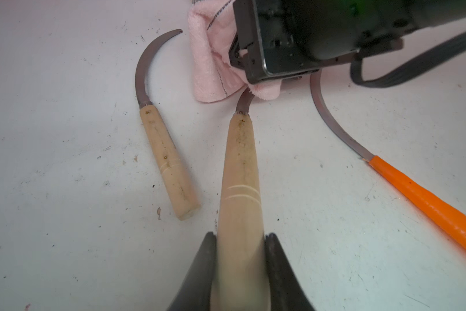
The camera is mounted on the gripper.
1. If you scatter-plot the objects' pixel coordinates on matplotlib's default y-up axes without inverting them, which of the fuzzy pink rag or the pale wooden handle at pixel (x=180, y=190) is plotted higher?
The pale wooden handle.
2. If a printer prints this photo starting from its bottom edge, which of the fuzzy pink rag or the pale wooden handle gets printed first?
The pale wooden handle.
